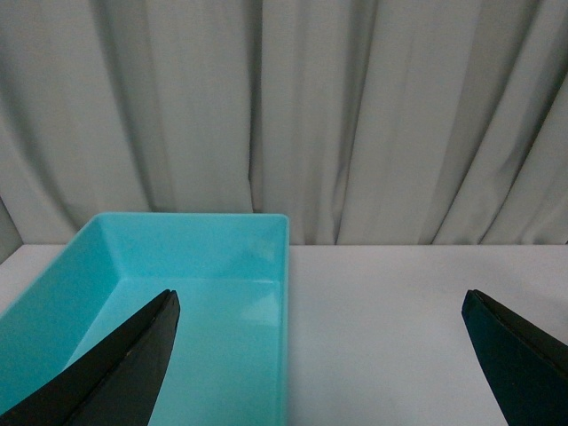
To be in line with the teal bin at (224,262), the fingertips should slide 8.6 centimeters to the left.
Along the gripper's pointing direction, the teal bin lies ahead of the fingertips by 29.6 centimeters.
